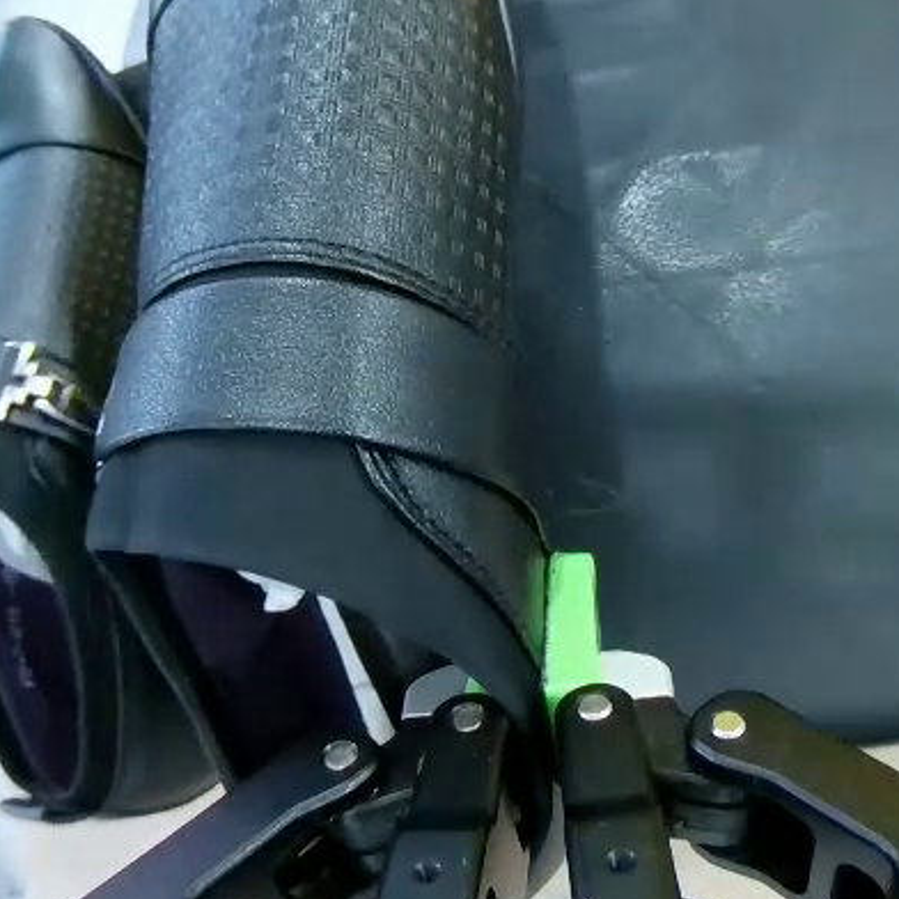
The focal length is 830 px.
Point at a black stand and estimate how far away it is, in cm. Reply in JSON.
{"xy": [769, 340], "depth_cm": 22.3}
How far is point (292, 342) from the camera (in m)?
0.104
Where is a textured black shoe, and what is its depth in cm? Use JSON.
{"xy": [333, 251], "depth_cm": 11.0}
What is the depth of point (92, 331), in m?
0.208
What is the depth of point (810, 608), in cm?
22.3
